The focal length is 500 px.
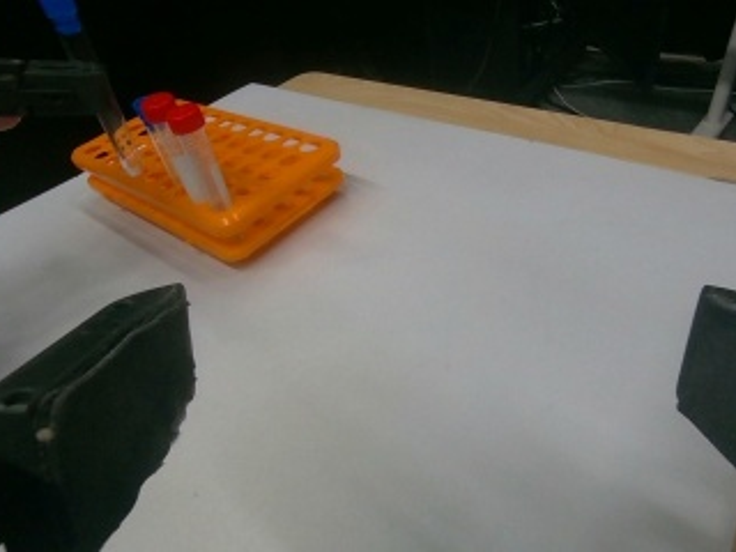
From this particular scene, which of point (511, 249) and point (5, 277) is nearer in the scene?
point (511, 249)

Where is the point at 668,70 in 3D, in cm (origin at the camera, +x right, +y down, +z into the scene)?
(111.9, -76.7, 181.3)

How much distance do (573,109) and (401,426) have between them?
1.76m

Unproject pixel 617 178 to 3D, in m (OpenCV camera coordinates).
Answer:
(0.190, -0.074, 0.374)

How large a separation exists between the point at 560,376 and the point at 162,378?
0.23m

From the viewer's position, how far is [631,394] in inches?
9.56

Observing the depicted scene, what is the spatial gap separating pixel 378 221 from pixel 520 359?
0.536 ft

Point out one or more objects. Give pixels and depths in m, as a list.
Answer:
- orange rack [254, 173]: 0.379 m

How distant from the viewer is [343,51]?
1684mm

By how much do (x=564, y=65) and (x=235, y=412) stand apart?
2001 mm

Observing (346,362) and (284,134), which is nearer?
(346,362)

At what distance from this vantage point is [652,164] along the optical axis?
41.2 centimetres

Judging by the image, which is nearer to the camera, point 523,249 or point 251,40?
point 523,249

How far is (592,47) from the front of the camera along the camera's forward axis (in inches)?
77.23

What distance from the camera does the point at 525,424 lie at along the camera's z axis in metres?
0.24

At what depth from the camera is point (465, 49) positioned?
150.5 cm

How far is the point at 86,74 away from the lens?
28.2cm

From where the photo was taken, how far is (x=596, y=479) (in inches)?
8.52
